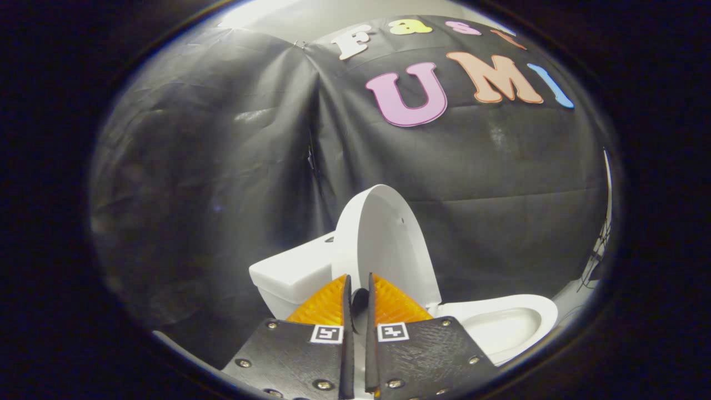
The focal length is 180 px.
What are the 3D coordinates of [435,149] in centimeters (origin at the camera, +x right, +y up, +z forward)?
(27.0, 23.7, 58.5)

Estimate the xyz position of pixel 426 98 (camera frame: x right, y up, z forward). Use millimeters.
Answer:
(260, 485, 553)

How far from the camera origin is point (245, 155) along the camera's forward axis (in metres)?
0.459

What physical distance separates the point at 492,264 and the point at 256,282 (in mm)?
721

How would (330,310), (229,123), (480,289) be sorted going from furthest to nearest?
(480,289)
(229,123)
(330,310)

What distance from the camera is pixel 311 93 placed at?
0.640 m

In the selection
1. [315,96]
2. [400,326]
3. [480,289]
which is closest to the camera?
[400,326]

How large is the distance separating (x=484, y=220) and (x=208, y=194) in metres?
0.871

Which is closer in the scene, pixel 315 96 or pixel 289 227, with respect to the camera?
pixel 289 227

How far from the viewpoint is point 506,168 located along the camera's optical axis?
45.7 cm

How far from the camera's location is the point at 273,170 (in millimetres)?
499

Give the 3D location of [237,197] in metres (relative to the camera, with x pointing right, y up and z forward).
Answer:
(-0.344, 0.032, 0.430)

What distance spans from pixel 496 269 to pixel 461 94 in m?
0.765

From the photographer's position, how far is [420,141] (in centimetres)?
60.7

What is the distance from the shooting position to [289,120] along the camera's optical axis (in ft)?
1.827

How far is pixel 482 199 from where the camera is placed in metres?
0.518

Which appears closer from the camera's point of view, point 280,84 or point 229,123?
point 229,123

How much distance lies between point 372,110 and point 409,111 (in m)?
0.163

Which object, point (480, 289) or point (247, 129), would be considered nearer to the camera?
point (247, 129)

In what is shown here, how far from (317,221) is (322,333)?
56.0 cm

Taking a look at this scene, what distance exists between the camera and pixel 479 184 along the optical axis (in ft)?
1.698

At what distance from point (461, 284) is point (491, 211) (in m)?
0.354

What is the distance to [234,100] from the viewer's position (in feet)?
1.467
